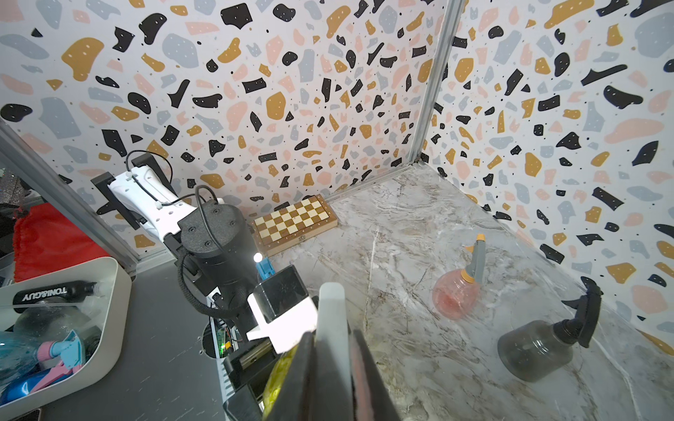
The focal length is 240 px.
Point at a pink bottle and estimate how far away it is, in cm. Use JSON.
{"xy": [457, 285], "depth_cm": 50.0}
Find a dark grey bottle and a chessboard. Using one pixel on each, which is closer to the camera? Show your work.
Dark grey bottle: at (534, 348), depth ≈ 42.3 cm
Chessboard: at (307, 218), depth ≈ 71.7 cm
Comparison: 42.3 < 71.7
Closer to the camera: dark grey bottle
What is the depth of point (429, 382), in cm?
46.9
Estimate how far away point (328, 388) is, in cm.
7.3
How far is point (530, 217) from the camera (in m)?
0.682
